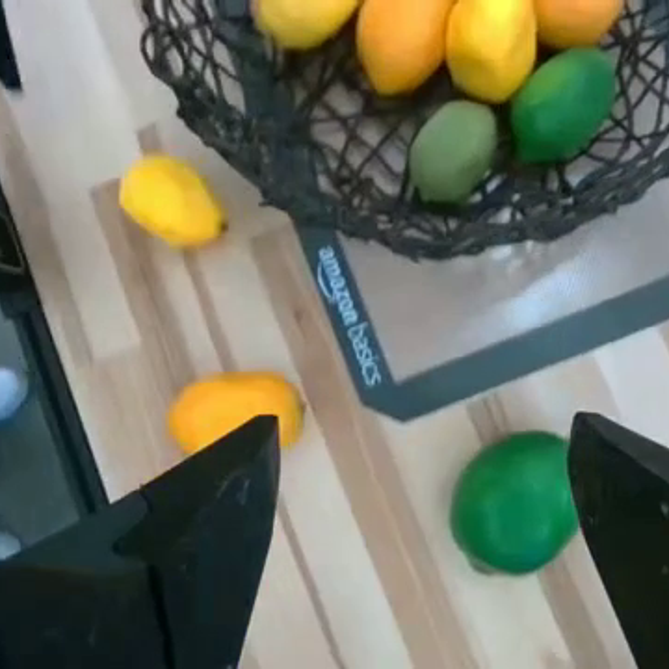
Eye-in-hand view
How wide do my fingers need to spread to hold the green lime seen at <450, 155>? approximately 0.050 meters
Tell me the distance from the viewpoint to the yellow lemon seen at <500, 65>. approximately 0.343 meters
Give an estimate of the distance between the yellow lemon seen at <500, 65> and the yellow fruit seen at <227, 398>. approximately 0.245 meters
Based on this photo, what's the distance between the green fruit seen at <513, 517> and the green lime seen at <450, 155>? approximately 0.207 meters
